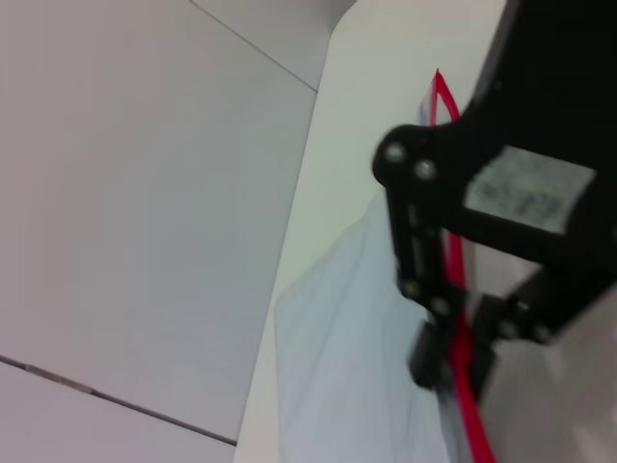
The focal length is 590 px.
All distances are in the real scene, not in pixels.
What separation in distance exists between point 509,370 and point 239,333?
261 mm

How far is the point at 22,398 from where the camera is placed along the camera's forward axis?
0.363m

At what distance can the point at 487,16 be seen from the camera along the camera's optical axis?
391mm

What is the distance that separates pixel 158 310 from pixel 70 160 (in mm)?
127

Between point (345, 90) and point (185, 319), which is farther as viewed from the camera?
point (345, 90)

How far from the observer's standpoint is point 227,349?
1.474ft

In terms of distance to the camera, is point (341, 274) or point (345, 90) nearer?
point (341, 274)

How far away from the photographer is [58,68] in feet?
1.498

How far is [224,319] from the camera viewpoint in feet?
1.502

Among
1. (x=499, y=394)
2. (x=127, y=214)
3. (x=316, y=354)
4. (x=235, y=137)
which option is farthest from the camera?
(x=235, y=137)

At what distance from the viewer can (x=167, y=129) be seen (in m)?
0.497

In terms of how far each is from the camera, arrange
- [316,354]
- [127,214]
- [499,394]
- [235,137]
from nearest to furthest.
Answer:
[499,394] → [316,354] → [127,214] → [235,137]

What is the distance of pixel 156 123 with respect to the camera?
493 millimetres

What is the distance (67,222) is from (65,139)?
0.066 meters

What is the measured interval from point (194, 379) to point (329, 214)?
0.159m

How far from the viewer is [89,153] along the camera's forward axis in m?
0.445

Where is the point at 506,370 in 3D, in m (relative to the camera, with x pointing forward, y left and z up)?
(0.238, -0.082, -0.055)

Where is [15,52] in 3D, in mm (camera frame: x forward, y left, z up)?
(440, 212, 135)

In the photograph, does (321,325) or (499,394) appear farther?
(321,325)

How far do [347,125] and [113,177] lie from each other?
7.93 inches

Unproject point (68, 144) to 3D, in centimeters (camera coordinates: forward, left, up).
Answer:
(43.9, 17.3, 6.7)

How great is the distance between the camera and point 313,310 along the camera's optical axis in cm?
40.3

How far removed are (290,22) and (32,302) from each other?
1.375 feet
